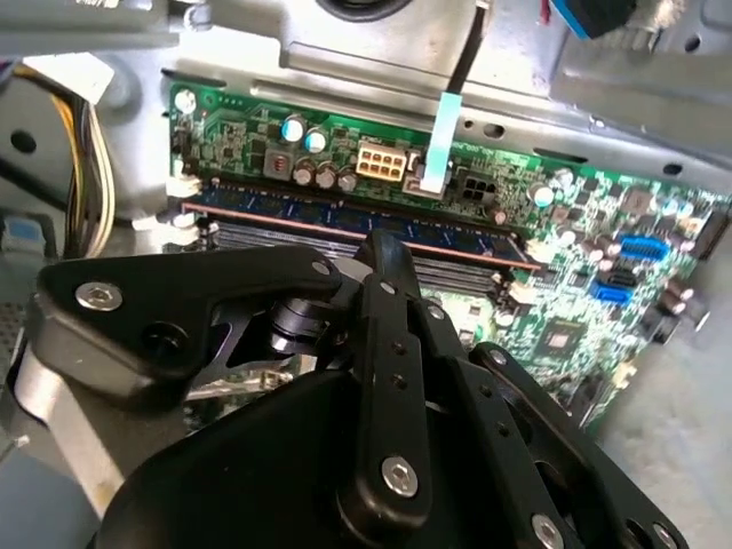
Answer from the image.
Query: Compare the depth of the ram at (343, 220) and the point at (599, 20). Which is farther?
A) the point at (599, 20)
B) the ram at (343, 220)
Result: B)
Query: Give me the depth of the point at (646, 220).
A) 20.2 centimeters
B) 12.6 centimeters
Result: A)
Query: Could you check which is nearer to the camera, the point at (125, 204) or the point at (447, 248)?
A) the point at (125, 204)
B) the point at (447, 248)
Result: B)
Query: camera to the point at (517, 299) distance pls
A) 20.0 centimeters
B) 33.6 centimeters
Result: A)
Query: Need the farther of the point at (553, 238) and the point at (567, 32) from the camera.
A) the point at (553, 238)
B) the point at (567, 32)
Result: A)
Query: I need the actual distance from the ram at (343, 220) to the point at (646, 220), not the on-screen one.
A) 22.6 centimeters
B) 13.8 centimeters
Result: B)
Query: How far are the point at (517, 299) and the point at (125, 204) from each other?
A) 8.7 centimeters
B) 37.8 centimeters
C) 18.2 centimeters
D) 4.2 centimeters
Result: C)
